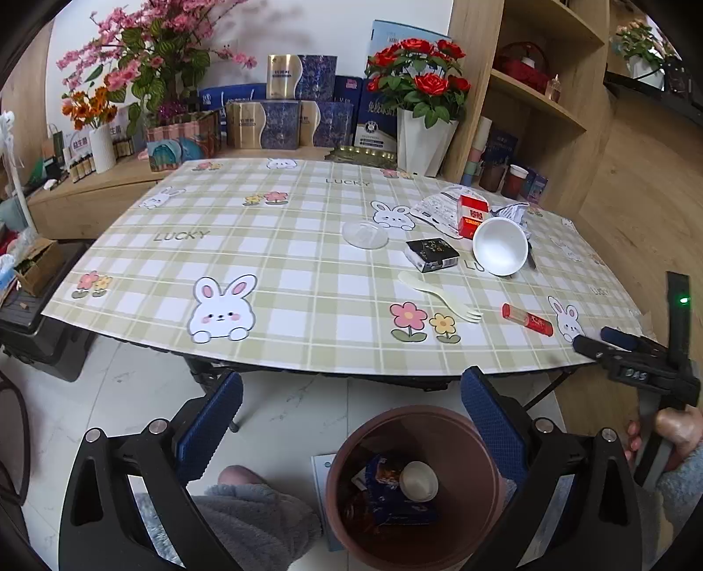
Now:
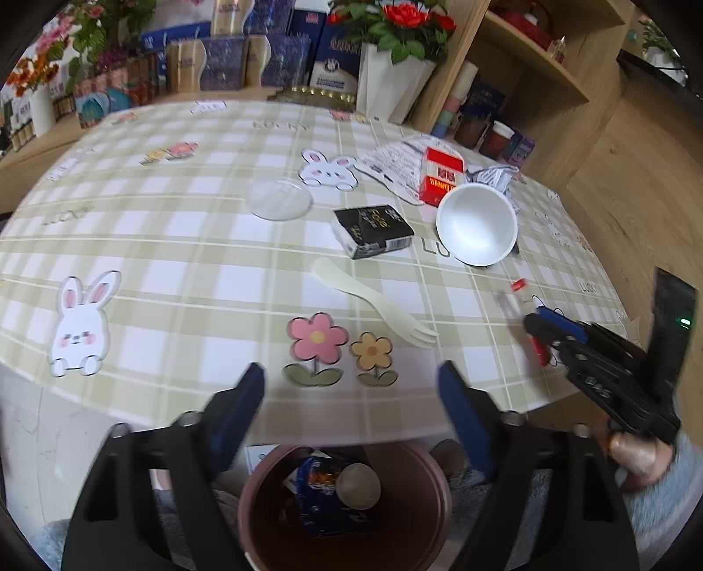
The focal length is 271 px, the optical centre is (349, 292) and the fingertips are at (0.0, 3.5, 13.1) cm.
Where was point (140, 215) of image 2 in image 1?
[261, 241]
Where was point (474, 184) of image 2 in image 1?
[496, 218]
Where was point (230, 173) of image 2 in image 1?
[324, 217]
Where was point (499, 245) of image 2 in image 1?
[518, 261]
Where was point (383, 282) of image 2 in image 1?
[443, 286]
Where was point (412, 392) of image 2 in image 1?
[471, 348]
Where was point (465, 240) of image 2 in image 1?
[494, 259]
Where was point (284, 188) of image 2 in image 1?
[368, 229]
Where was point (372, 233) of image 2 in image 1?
[433, 255]
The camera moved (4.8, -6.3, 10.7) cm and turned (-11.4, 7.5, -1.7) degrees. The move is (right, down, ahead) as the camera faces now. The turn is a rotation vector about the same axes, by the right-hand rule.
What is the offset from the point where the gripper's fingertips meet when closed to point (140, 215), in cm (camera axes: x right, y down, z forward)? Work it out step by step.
In image 1: (261, 241)
Lens distortion: too large to triangulate
Estimated depth ≈ 20.0 cm
Right of the camera ≈ -20.7 cm
Down from the camera ≈ -7.5 cm
From the fingertips = (right, down, depth) - fingertips = (-20.7, -7.5, 20.0) - (0.0, 3.5, 13.1) = (-20.7, -11.0, 6.9) cm
Would closing now pinch that exact spot? no
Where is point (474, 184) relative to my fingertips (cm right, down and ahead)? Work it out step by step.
In image 1: (496, 218)
Lens distortion: noticeable, but triangulation still works here
Without the rotation = (496, 218) rotated by (11.4, -7.5, 1.7) degrees = (465, 167)
Parallax in y = 167 - 184 = -17 px
Pixels from centre = 167 - 292 = -125 px
Depth = (focal length · move down - pixels from centre · move ahead) / parallax = (271 · (-6.3) - (-125) · 10.7) / (-17) = (-1707.3 - (-1337.5)) / (-17) = -369.8 / (-17) = 21.8 cm
Right of the camera ≈ 11.5 cm
Down from the camera ≈ -10.0 cm
From the fingertips = (right, down, depth) - fingertips = (11.5, -10.0, 21.8) - (0.0, 3.5, 13.1) = (11.5, -13.5, 8.7) cm
Would closing now pinch that exact spot? no
